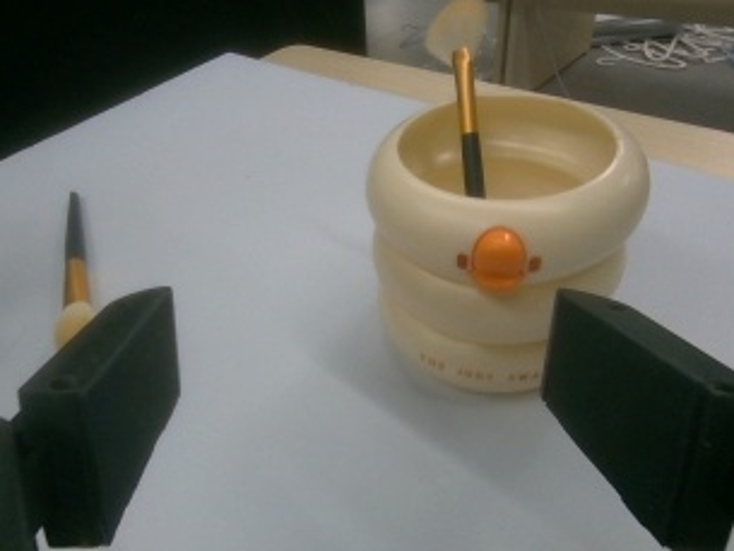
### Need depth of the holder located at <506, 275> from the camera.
17.6 cm.

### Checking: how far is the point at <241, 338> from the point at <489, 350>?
13.0 cm.

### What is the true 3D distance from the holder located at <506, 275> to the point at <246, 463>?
13.5 cm.

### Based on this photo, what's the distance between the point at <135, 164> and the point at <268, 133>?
11.5 cm.

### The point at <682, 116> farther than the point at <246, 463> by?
147.2 cm.

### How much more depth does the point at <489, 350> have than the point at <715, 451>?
14.2 cm.

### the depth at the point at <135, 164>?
42.4 cm.

